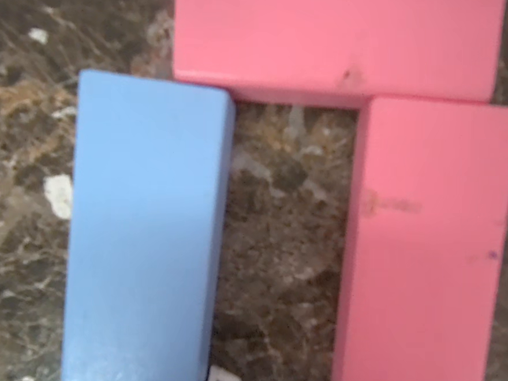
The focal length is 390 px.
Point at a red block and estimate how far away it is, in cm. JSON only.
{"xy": [436, 150], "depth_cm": 7.4}
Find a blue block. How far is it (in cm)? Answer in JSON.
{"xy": [152, 157], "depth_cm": 7.5}
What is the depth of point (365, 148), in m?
0.075
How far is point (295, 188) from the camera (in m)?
0.090
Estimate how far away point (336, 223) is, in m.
0.091
